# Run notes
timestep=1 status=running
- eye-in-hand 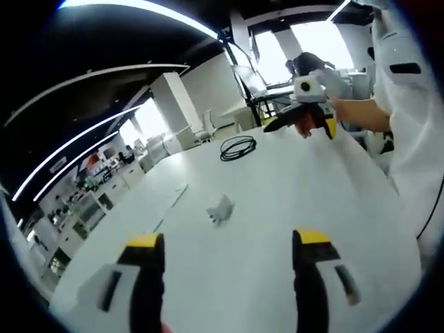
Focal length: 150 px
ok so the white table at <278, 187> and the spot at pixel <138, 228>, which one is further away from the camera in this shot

The spot at pixel <138, 228>

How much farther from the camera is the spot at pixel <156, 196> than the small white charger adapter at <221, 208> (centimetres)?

Approximately 26.2 cm

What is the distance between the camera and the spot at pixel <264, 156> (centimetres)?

Approximately 45.9 cm

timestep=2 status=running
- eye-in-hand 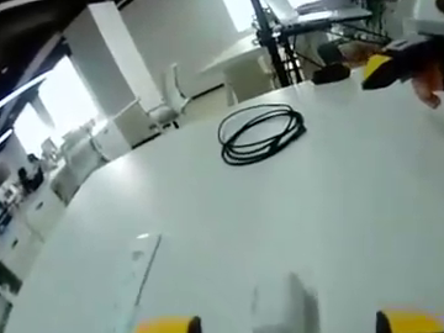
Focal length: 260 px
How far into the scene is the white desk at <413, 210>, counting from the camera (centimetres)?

Approximately 19.5 cm

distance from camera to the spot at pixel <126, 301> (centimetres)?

Approximately 29.3 cm

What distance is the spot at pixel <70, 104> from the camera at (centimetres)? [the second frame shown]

Approximately 450.4 cm

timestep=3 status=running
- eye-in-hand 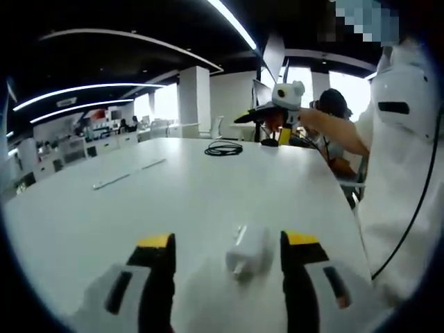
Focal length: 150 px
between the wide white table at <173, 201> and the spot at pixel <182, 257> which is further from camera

The wide white table at <173, 201>

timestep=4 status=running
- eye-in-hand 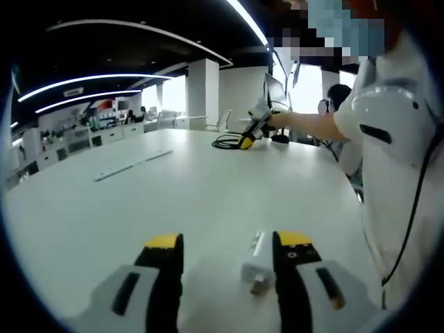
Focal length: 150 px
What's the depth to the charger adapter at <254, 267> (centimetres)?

Approximately 9.2 cm

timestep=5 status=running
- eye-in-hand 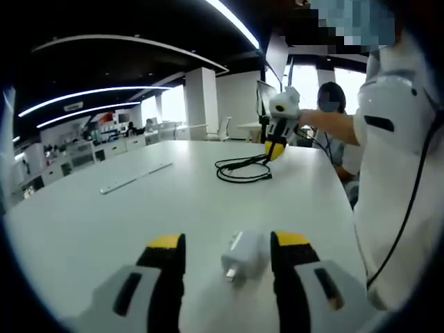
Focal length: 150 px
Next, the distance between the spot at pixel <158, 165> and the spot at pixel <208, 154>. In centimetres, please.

Approximately 21.4 cm

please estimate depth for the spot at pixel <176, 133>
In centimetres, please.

Approximately 284.9 cm

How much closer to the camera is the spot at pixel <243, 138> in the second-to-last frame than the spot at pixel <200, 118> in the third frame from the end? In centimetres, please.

370.5 cm

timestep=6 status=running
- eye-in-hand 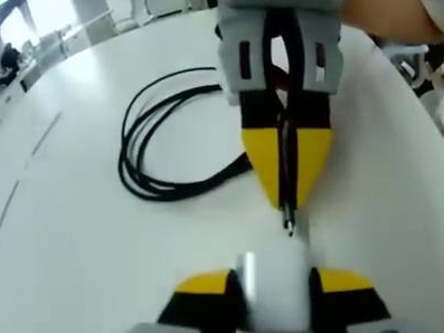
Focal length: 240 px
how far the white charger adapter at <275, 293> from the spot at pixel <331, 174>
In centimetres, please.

Approximately 10.7 cm

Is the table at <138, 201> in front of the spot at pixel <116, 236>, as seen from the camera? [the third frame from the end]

No

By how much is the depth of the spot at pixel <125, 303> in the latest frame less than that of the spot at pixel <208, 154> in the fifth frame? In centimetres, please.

48.8 cm

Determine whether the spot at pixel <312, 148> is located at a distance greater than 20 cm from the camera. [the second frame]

Yes

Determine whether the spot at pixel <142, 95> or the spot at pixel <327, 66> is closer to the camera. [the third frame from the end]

The spot at pixel <327, 66>

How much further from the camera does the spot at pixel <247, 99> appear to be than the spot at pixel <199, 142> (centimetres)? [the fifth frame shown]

Approximately 344.0 cm

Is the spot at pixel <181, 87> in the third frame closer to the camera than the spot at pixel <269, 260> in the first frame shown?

No

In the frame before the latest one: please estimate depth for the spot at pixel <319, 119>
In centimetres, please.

Approximately 35.4 cm

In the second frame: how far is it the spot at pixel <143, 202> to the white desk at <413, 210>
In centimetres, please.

Approximately 45.2 cm

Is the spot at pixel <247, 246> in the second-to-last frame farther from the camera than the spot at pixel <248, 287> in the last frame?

Yes

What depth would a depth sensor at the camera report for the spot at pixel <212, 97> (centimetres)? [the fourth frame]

Approximately 411.3 cm

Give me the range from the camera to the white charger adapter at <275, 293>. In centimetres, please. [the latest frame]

Approximately 8.9 cm

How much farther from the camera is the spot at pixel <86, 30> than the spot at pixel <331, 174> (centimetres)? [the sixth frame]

Approximately 222.8 cm

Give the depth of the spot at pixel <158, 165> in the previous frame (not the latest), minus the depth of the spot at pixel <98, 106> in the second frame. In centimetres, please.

-350.4 cm

